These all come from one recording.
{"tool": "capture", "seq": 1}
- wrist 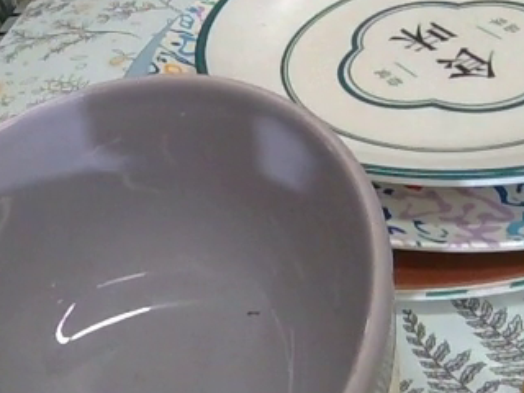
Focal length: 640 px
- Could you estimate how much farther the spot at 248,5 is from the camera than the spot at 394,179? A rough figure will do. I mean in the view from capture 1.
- ~10 centimeters
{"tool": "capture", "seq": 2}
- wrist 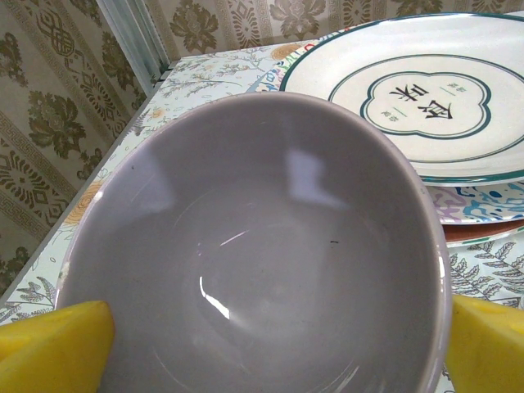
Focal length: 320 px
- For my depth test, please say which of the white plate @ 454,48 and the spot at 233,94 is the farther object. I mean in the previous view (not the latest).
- the white plate @ 454,48
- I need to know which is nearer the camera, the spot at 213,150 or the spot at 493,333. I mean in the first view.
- the spot at 213,150
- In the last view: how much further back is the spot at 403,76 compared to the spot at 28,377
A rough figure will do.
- ~18 centimeters
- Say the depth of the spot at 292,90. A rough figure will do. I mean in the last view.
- ~24 centimeters
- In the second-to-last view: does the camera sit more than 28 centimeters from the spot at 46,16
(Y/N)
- Y
